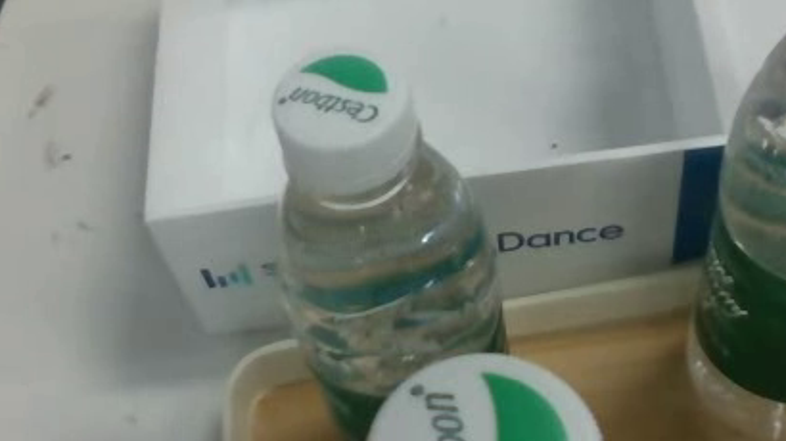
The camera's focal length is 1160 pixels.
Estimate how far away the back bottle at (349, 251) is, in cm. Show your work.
Physical span ~ 5.6 cm
Opposite edges: (278, 283), (473, 197)
Span in pixels = sqrt((473 - 278)**2 + (283 - 197)**2) = 213 px
Distance from the camera = focal length * physical span / span in pixels = 1160 * 5.6 / 213 = 30.5 cm
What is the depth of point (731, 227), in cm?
31.5
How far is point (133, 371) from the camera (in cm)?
45.7
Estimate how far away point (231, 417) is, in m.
0.415
